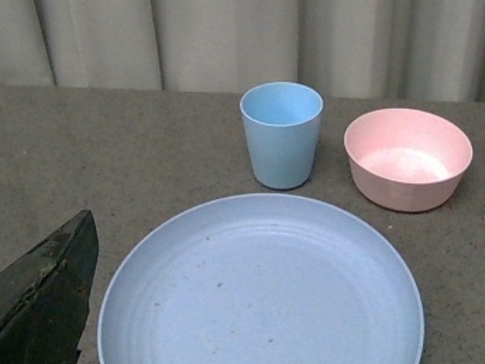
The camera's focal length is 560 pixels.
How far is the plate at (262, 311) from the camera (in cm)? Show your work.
True size ≈ 22.6 cm
Opposite edges: (100, 311), (423, 311)
Size in the image = 423 - 100 = 323 px
Depth = focal length × true size / size in the image = 560 × 22.6 / 323 = 39.2 cm
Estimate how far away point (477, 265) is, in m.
0.462
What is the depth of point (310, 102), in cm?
54.9
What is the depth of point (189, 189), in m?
0.551
